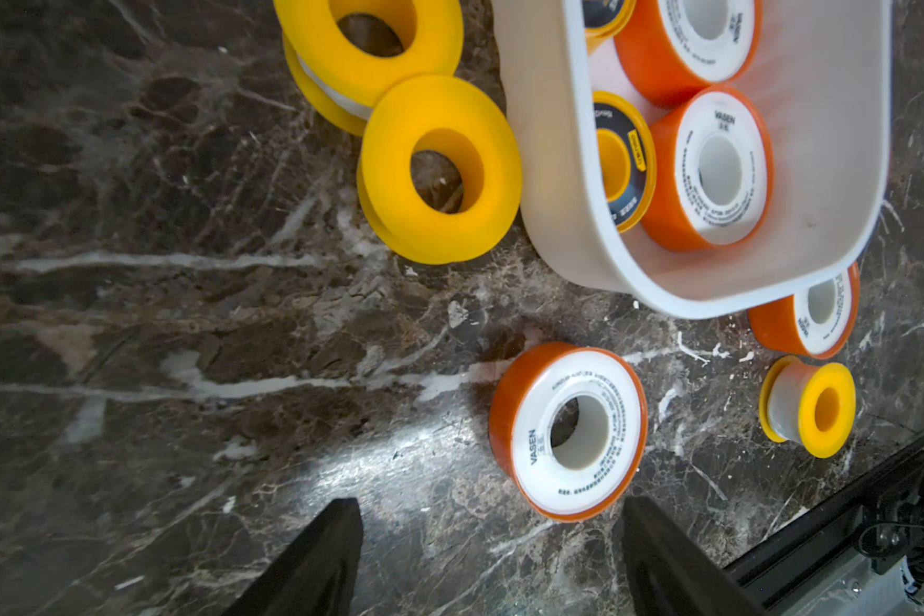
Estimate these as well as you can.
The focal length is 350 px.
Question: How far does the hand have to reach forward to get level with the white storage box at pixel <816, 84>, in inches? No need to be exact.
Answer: 5

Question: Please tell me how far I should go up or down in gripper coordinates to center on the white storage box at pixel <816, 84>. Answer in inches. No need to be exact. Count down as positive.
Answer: -4

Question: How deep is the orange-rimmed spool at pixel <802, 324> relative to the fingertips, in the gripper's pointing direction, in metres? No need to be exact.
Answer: 0.12

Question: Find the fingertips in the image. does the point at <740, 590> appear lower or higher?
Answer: lower

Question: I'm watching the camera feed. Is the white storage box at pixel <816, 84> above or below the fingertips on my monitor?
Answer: above

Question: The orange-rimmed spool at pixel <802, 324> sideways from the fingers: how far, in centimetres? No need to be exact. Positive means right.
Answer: 19

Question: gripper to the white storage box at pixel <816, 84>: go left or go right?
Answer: right

